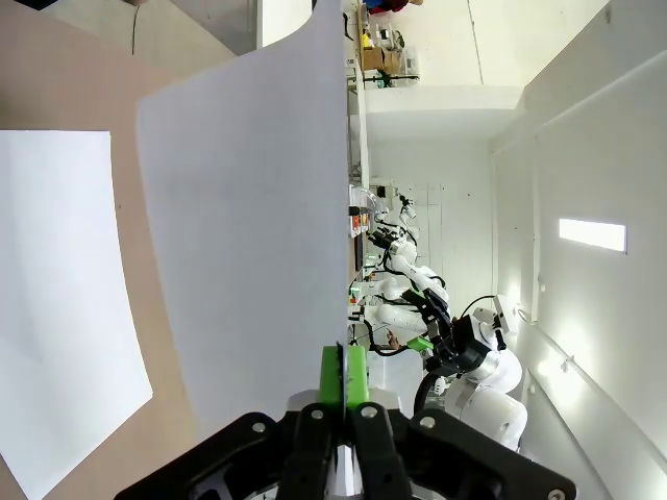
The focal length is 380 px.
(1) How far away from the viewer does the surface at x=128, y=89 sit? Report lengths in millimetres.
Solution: Around 346 mm.
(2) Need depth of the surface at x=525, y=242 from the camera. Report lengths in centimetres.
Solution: Around 396.9 cm.
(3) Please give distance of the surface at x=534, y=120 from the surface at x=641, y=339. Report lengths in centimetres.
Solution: Around 265.3 cm.
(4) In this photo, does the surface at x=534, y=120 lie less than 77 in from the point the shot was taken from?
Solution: No.
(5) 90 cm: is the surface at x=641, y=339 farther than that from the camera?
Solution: Yes.
